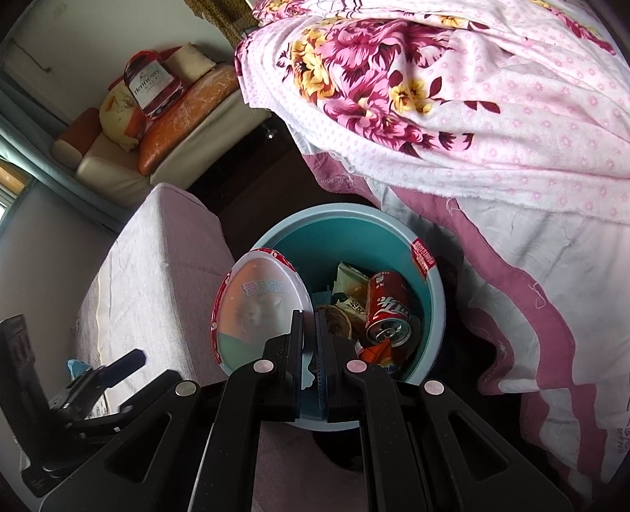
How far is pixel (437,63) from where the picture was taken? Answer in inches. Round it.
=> ~5 inches
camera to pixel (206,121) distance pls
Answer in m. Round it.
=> ~0.88 metres
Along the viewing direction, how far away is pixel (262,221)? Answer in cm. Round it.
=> ~101 centimetres
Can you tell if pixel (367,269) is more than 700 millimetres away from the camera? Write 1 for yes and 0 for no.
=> 0
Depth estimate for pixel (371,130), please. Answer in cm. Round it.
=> ~20 centimetres
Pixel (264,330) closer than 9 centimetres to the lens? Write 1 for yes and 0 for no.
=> 0
